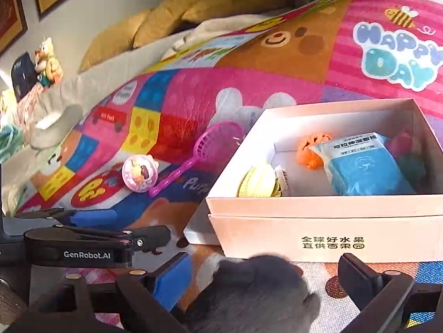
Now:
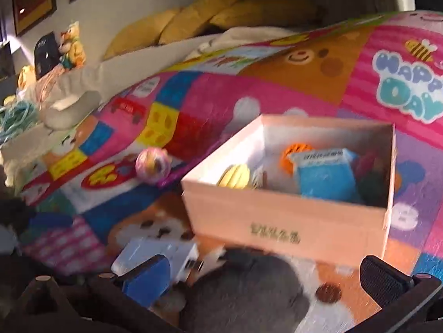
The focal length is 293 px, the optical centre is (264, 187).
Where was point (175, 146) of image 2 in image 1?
[161, 149]
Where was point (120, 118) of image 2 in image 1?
[102, 128]
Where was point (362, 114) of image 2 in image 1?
[347, 90]
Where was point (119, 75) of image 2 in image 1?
[98, 85]
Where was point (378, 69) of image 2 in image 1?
[359, 41]
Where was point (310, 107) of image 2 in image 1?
[293, 90]
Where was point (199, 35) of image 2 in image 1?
[173, 33]
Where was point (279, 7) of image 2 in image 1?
out of view
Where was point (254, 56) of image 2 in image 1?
[230, 45]
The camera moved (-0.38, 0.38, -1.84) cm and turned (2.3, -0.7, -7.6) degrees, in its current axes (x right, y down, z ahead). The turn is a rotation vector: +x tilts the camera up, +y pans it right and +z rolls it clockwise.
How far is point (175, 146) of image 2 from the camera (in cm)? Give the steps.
Match in image 1: (161, 149)
Lens distortion: too large to triangulate
Estimated depth ≈ 53.3 cm
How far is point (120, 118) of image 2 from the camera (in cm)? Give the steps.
Match in image 1: (102, 128)
Lens distortion: too large to triangulate
Estimated depth ≈ 63.3 cm
